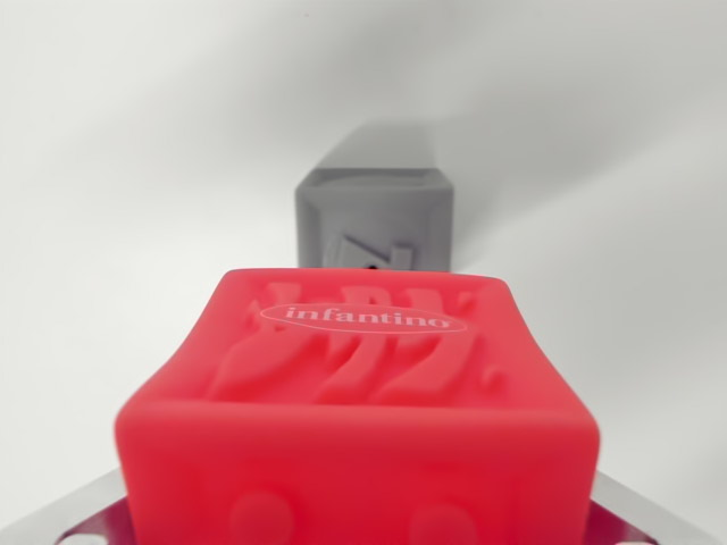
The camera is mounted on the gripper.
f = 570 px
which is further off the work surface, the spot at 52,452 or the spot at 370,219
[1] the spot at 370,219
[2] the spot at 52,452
[1] the spot at 370,219
